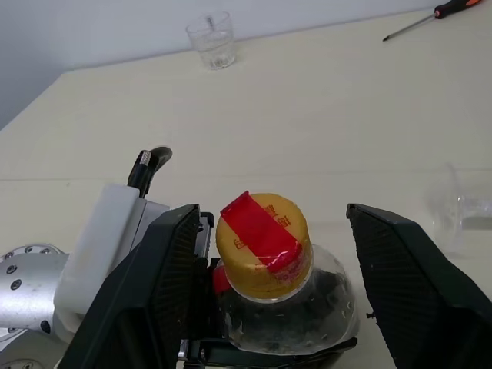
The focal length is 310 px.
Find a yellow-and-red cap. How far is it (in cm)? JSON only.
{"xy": [263, 242], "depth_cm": 9.0}
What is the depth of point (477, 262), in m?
0.224
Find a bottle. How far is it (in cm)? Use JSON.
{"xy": [280, 295], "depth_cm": 9.8}
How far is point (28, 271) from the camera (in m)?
0.162
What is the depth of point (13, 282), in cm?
15.8
